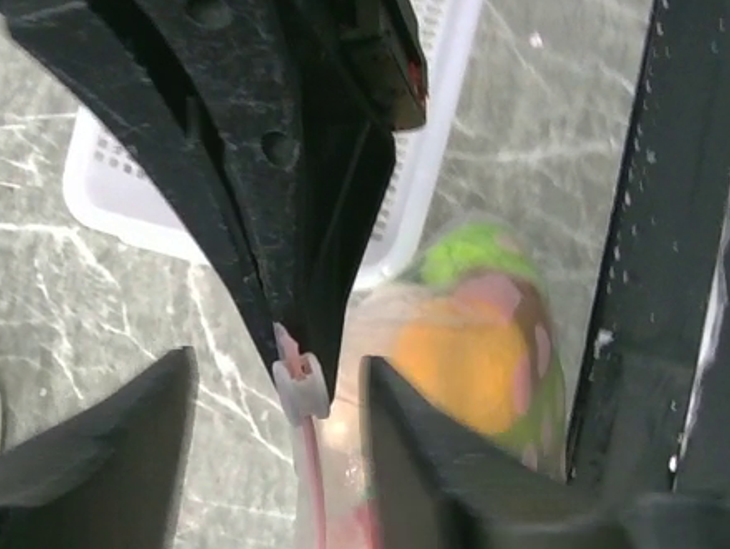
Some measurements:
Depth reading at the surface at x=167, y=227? approximately 441 mm
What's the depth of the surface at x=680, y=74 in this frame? approximately 466 mm
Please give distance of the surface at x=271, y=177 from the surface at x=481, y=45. approximately 410 mm
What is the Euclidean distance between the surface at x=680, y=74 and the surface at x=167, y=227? approximately 367 mm
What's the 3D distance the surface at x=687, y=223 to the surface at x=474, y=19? approximately 198 mm
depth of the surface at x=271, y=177 approximately 139 mm
